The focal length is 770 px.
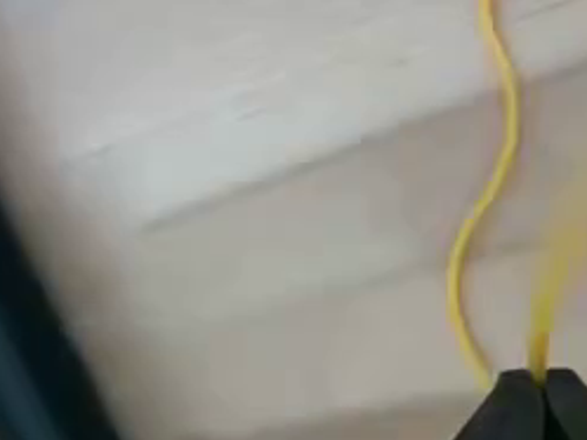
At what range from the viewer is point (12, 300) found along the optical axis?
0.20 m

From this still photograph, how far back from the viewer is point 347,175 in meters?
0.17

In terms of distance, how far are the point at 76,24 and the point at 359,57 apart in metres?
0.06

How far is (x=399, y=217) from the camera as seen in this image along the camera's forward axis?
0.16m

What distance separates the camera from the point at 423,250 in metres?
0.16

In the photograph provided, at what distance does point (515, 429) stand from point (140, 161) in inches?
4.88

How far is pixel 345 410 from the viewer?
0.18 metres

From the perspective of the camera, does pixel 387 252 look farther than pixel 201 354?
No

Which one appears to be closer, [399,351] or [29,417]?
[399,351]

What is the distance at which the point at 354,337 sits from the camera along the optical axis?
0.570 feet

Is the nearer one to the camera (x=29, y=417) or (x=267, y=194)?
(x=267, y=194)

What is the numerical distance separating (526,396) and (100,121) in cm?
12.6

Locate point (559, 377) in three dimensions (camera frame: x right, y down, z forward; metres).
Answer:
(0.036, 0.021, 0.097)

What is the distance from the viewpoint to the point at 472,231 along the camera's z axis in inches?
6.23

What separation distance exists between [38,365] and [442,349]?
9.7 cm

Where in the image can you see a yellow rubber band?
(566,125)

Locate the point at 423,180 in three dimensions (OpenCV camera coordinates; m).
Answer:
(0.028, -0.008, 0.160)

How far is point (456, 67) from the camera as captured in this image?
0.15 meters
